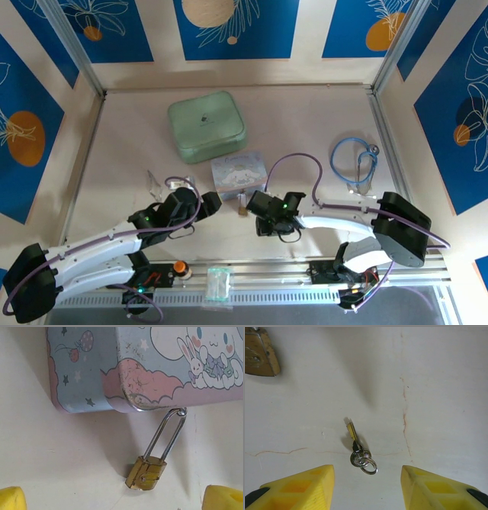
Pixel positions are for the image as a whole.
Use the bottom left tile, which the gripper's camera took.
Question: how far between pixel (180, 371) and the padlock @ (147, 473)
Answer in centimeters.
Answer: 9.1

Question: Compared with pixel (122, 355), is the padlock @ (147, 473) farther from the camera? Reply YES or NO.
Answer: YES

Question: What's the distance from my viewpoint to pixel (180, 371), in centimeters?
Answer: 14.6

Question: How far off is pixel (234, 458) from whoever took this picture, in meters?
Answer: 0.344

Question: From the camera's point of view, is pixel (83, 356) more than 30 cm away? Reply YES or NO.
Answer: NO

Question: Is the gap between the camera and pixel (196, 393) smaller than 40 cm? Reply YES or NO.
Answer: YES

